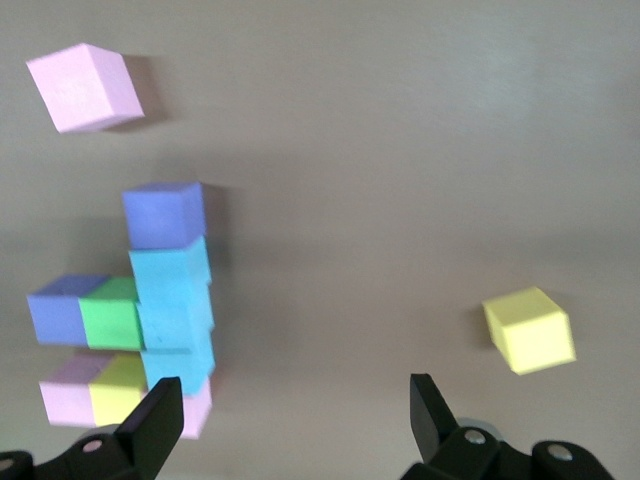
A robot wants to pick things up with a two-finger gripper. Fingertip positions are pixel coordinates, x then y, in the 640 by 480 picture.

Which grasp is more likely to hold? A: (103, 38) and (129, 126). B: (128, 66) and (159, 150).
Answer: A

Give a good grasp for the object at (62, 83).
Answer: [[84, 41], [111, 135]]

